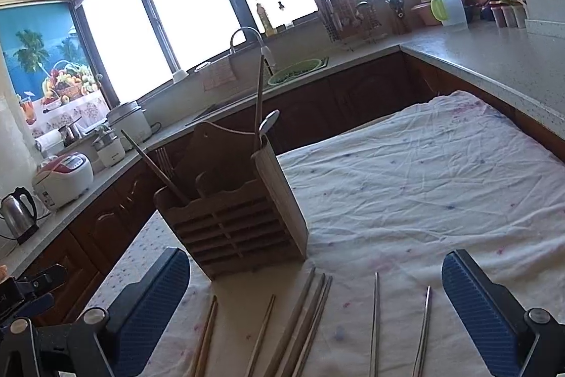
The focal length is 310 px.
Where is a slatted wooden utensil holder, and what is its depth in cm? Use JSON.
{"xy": [246, 221], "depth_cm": 33.8}
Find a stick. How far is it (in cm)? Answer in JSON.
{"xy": [257, 346], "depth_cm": 25.4}
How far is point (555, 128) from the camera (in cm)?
31.1
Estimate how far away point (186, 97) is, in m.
2.028
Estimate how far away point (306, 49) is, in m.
1.803
